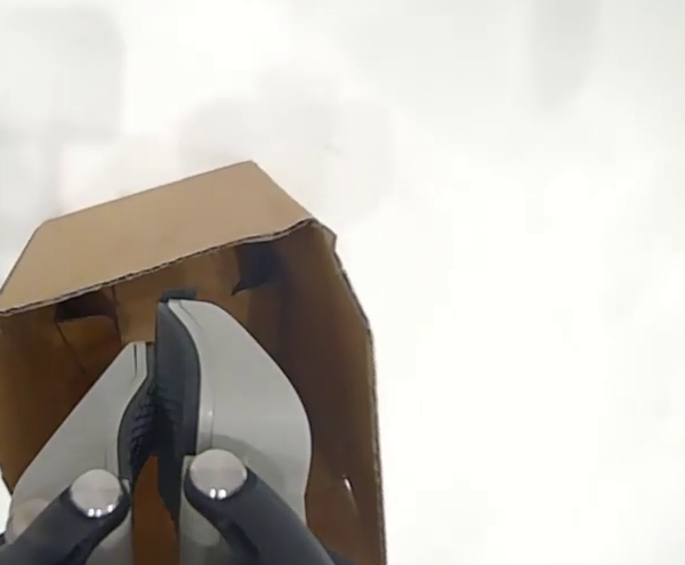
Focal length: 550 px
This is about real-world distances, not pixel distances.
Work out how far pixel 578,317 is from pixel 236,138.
172 mm
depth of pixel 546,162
242 mm
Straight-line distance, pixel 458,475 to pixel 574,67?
187 mm
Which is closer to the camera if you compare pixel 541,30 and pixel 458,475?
pixel 541,30
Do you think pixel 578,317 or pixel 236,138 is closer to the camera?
pixel 236,138
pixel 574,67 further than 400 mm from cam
nope
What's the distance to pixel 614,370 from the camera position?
294 mm
